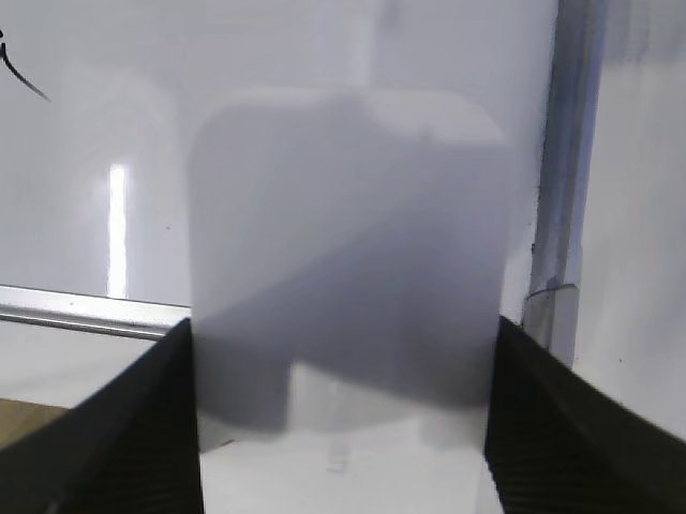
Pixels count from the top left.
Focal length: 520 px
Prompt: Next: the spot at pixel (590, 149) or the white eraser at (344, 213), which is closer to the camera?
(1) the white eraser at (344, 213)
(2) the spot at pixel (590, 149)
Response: (1)

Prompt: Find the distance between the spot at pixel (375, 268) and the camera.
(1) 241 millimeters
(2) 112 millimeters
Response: (2)

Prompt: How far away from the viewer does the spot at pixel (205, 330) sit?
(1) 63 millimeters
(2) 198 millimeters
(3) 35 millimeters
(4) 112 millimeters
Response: (4)

